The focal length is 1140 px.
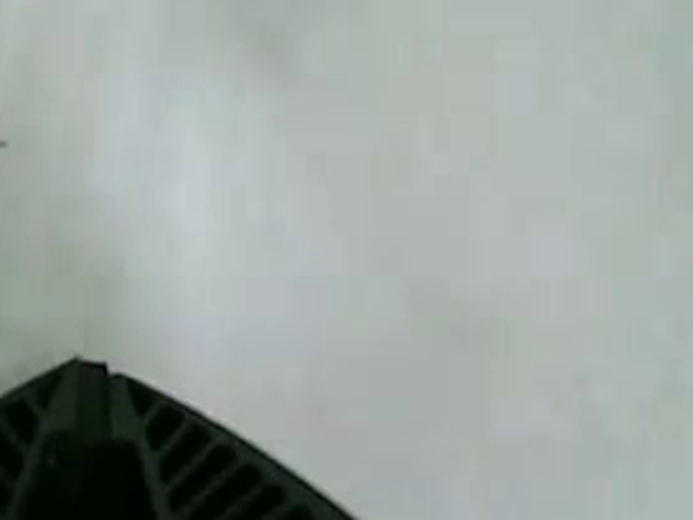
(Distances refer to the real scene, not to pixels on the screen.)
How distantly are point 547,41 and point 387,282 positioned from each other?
3.0 centimetres

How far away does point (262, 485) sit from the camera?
0.11m

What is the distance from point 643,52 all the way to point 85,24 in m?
0.06

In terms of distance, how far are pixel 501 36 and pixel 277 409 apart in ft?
0.16

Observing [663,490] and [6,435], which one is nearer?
[6,435]

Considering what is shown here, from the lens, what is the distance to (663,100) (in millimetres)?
127

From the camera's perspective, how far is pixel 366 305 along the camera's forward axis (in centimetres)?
12.9

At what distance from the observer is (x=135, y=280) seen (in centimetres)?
12.7

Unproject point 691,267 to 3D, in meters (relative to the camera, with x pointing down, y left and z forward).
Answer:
(0.001, -0.036, 0.130)

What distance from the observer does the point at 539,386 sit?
131mm

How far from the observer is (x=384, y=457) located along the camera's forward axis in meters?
0.13

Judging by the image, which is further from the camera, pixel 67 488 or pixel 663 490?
pixel 663 490

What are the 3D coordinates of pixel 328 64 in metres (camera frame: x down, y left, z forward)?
(-0.021, 0.002, 0.124)

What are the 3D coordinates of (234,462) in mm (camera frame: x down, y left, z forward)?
(20, 11, 110)

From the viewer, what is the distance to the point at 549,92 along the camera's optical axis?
0.13m

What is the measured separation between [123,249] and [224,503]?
3.4cm

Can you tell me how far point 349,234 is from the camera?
12.8cm

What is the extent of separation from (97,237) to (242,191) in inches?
0.67

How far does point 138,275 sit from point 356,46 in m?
0.04

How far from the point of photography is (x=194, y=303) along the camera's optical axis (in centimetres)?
12.8
